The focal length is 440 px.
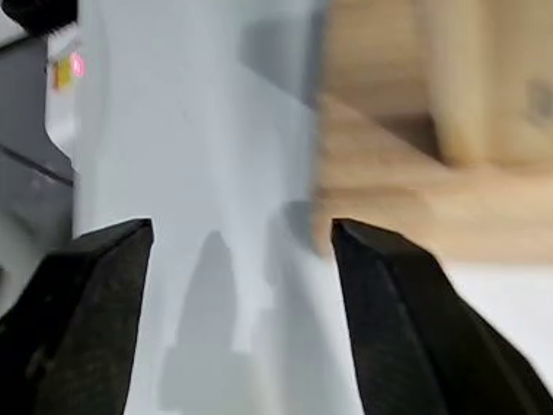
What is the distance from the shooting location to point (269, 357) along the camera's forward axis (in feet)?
0.413

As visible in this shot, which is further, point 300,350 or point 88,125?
point 88,125

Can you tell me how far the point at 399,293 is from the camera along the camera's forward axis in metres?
0.067

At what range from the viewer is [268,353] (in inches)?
4.99

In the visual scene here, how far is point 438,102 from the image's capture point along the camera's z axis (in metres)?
0.120

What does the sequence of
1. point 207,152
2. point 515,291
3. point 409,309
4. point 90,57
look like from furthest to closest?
point 90,57, point 207,152, point 515,291, point 409,309

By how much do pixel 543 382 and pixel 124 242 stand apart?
7.1cm

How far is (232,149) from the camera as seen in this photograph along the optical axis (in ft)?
0.553

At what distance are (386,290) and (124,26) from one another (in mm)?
216

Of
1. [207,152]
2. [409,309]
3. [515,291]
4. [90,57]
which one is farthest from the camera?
[90,57]

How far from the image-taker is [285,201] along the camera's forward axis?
15.0 cm

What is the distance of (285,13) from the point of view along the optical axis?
197mm

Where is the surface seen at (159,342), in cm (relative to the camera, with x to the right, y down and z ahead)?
(-3.7, 4.3, 13.8)

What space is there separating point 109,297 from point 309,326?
6.6cm

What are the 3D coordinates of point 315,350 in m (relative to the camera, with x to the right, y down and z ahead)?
(0.011, 0.040, 0.124)

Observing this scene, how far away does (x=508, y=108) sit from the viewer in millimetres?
114

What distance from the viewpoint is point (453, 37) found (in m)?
0.098

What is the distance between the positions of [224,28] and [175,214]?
0.320 ft

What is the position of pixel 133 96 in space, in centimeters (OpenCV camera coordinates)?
(-6.6, -5.1, 20.0)

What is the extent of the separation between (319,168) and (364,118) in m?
0.024

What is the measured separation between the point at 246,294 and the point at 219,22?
0.447ft

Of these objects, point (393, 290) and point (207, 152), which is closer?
point (393, 290)
